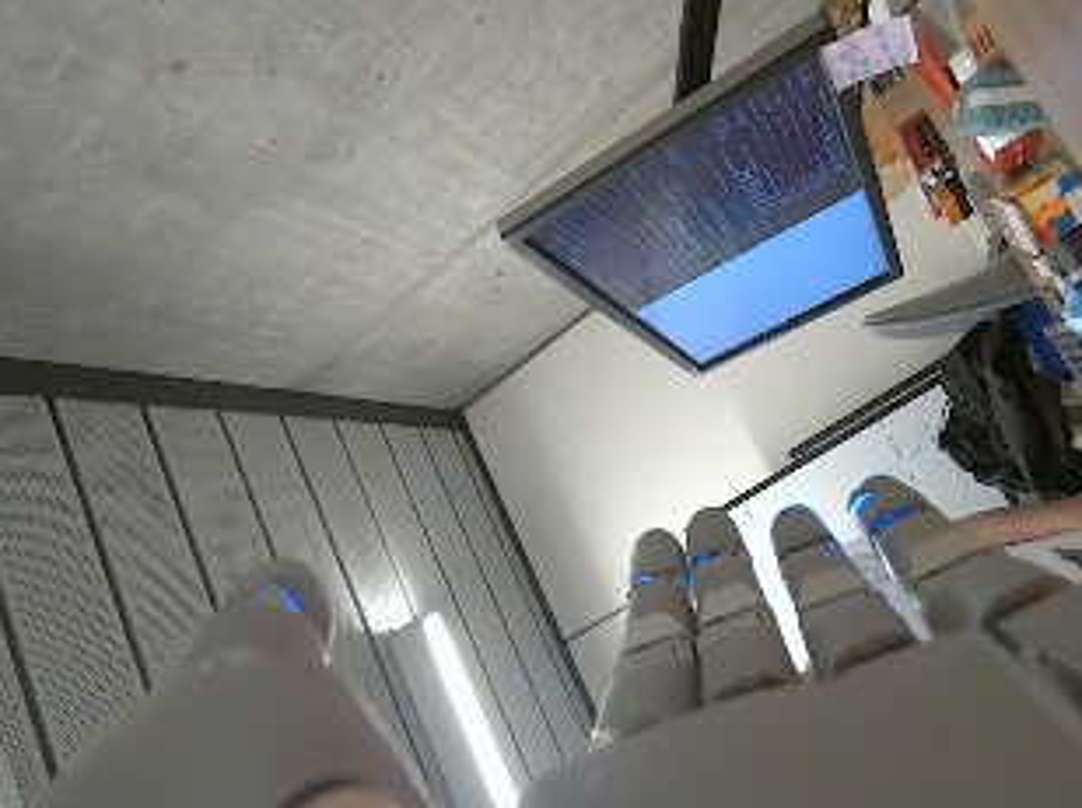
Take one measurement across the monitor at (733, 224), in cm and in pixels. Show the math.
True size ≈ 36.3 cm
Edge pixels: (600, 310), (862, 141)
Apparent size = √((862 − 600)² + (310 − 141)²) = 312 px
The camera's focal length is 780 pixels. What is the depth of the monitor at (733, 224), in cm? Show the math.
Distance from the camera = focal length × true size ÷ apparent size = 780 × 36.3 ÷ 312 = 90.7 cm
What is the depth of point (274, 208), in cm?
155.8
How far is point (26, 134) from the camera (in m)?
1.170
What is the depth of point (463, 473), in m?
2.734
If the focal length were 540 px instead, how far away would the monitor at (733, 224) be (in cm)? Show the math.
Distance from the camera = focal length × true size ÷ apparent size = 540 × 36.3 ÷ 312 = 62.8 cm
